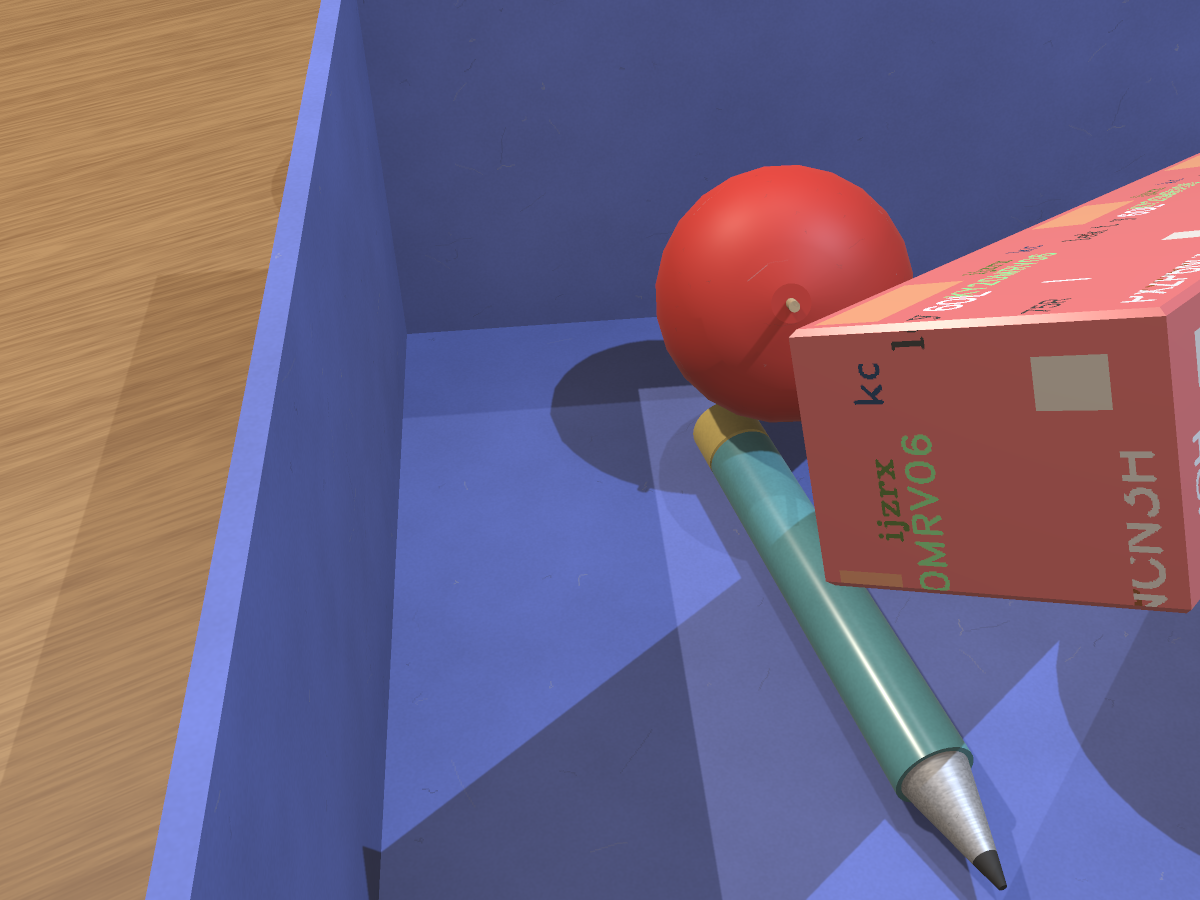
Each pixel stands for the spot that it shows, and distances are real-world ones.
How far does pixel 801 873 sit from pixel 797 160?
20.2cm

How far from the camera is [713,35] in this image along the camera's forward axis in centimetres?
35.1

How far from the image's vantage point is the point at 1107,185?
391 mm

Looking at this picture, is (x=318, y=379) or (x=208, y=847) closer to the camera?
(x=208, y=847)

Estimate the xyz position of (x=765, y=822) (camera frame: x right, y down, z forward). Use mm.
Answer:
(34, 77, 273)

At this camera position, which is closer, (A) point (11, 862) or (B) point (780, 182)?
(A) point (11, 862)

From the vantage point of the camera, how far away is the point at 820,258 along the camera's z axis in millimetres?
305

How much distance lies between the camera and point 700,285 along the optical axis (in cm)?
31.3

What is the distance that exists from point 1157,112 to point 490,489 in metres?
0.22

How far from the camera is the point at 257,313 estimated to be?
16.76 inches

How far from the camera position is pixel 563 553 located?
0.33 meters

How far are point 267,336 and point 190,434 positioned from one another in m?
0.19

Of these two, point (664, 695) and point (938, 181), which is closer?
point (664, 695)

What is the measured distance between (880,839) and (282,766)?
13.8 cm

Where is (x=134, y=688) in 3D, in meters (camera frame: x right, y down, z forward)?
(-0.109, 0.056, 0.311)

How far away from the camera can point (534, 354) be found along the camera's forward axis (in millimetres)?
396

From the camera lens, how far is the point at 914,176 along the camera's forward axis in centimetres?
38.4
